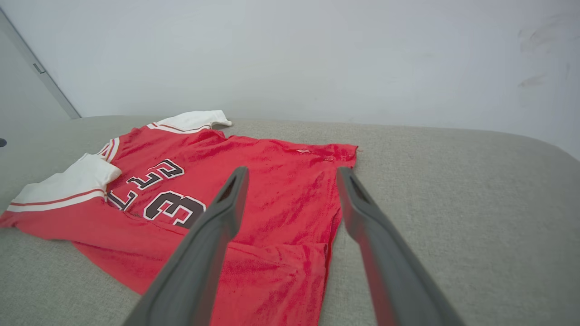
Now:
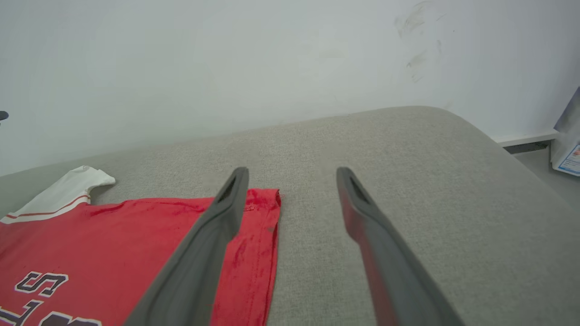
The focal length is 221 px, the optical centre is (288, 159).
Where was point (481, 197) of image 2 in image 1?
out of view
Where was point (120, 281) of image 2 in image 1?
hidden
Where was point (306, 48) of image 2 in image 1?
[404, 46]
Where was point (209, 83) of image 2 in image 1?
[290, 67]
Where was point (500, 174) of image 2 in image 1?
out of view
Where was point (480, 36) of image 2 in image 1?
out of view
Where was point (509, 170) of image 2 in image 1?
out of view
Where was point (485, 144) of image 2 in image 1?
out of view
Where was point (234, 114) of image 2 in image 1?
[306, 103]
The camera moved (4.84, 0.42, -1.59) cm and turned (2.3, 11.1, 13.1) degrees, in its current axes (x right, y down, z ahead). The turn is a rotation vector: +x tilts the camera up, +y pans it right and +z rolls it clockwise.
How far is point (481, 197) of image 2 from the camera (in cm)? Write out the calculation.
In image 1: out of view, so can't triangulate
Depth by eye: about 23.2 cm
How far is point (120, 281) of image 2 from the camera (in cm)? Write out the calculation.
In image 1: hidden, so can't triangulate
Depth by eye: about 20.7 cm
